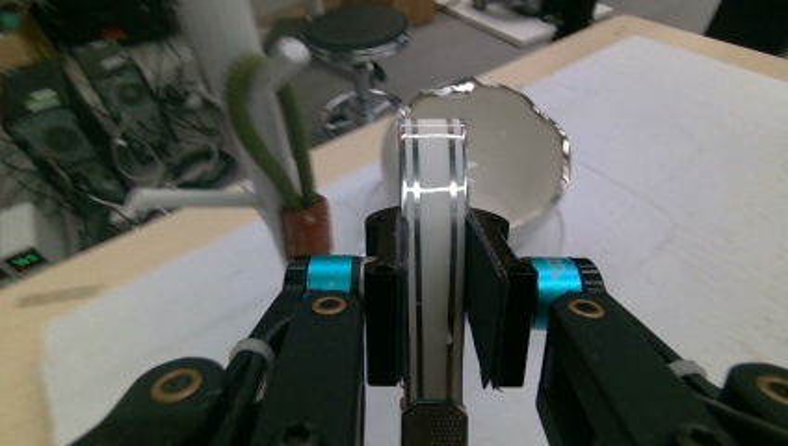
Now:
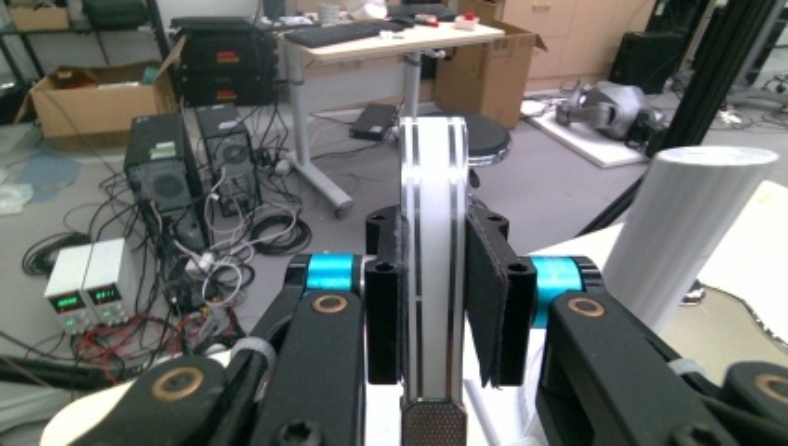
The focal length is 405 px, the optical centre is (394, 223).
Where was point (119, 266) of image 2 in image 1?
[34, 231]
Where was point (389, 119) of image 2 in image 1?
[303, 34]
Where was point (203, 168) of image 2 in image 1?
[102, 115]
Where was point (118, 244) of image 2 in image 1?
[25, 210]
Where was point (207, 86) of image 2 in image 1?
[87, 26]
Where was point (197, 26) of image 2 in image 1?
out of view
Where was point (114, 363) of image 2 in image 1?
hidden
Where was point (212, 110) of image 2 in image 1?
[93, 49]
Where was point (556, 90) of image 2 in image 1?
out of view
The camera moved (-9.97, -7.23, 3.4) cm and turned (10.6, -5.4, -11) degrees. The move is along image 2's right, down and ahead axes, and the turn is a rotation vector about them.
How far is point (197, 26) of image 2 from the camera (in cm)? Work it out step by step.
Match in image 1: out of view, so can't triangulate
Depth ≈ 218.2 cm
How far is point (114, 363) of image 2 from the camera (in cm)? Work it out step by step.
Match in image 1: hidden, so can't triangulate
Depth ≈ 103.9 cm
